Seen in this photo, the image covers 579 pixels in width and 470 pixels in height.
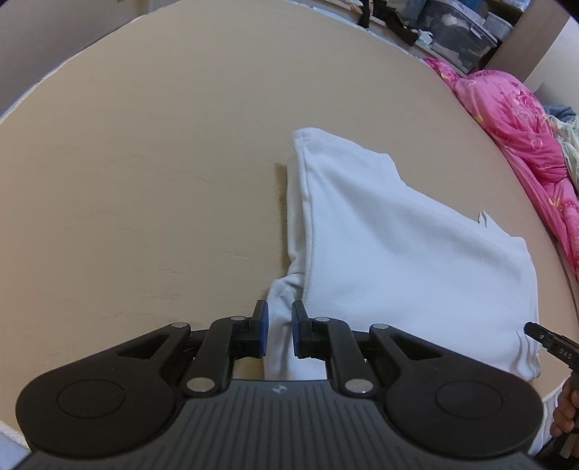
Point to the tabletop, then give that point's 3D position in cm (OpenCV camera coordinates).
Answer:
[144,162], at (-13.7, -7.5, 23.4)

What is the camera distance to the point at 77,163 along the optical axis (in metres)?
0.208

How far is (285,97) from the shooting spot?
0.374 meters

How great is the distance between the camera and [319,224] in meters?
0.210

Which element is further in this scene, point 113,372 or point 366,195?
point 366,195

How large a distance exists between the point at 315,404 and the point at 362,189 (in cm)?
20.8

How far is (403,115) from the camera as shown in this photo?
49.7cm

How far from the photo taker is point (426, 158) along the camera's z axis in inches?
16.84

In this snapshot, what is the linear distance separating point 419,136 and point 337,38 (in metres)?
0.525

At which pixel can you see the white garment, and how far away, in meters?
[398, 253], 0.237 meters

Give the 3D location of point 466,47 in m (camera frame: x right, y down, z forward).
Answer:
(1.433, -1.499, 1.318)

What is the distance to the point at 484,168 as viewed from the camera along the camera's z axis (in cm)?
56.0

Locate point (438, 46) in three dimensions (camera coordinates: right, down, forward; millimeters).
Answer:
(1196, -1481, 1410)

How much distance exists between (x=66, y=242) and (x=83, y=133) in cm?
14.6

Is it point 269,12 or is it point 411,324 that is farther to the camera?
point 269,12

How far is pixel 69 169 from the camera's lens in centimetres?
20.2

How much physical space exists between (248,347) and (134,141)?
0.836 ft

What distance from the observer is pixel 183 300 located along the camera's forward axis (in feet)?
0.599

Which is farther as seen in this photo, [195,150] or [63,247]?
[195,150]
